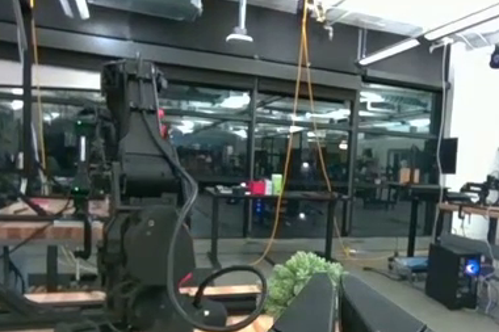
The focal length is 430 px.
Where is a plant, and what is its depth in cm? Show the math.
Position in the image: (293, 273)
Edge pixels: (268, 295), (329, 261)
Size in the image = sqrt((329 - 268)**2 + (295 - 261)**2) = 70 px
True size ~ 10.0 cm
Distance from the camera = focal length * true size / size in the image = 430 * 10.0 / 70 = 61.4 cm
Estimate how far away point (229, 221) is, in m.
4.990
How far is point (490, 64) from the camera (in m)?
5.076
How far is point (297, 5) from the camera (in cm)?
494.8
